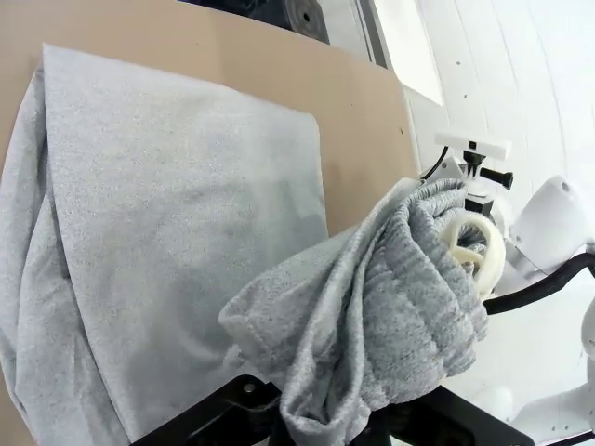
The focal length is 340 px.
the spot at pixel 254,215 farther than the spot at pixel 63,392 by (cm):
15.0
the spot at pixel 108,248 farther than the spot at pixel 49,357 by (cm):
4.2
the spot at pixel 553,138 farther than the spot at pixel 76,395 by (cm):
106.8
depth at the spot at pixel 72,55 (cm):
16.6
